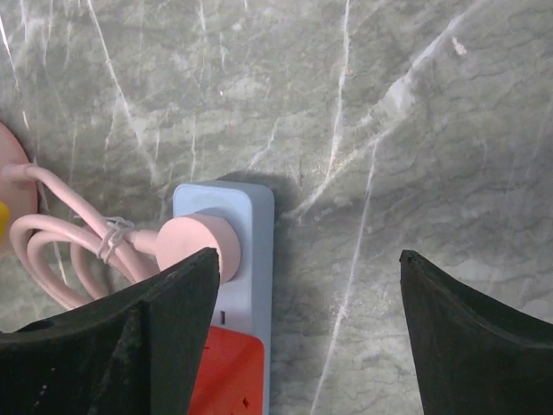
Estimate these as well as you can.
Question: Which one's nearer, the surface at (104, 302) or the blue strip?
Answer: the surface at (104, 302)

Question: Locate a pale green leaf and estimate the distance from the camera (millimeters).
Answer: I can't tell, because I don't see any pale green leaf.

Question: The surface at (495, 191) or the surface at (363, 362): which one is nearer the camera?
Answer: the surface at (495, 191)

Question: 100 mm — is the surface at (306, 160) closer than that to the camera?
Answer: no

